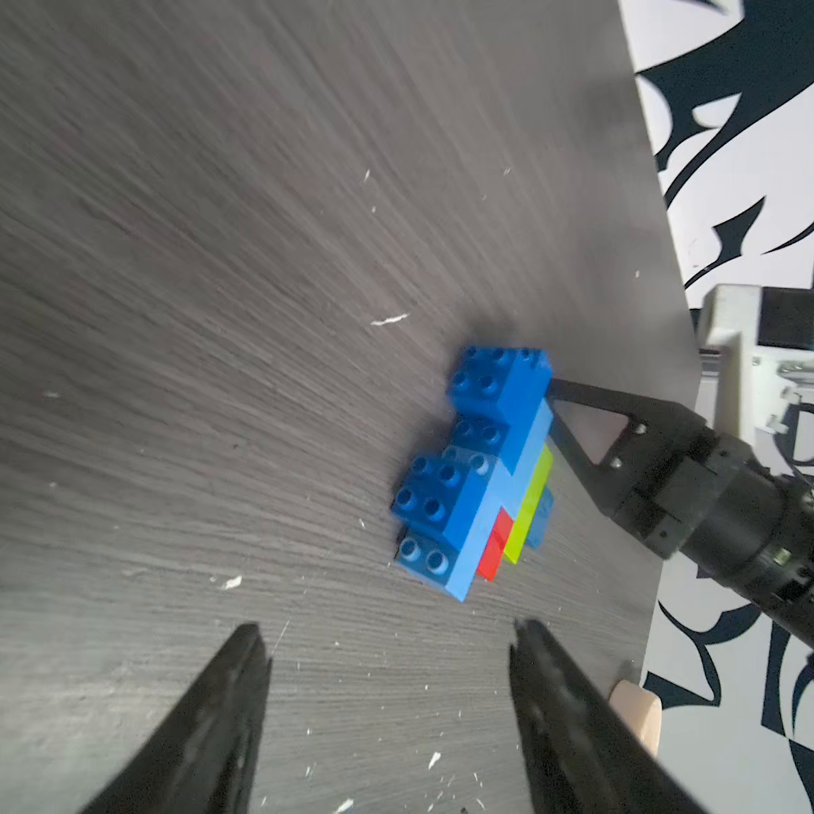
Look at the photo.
At what distance from the camera does the blue end brick seen at (502, 377) appear in inches?
Approximately 8.9 inches.

how wide would u say the blue end brick seen at (502, 377) is
(in inches)
Approximately 1.8 inches.

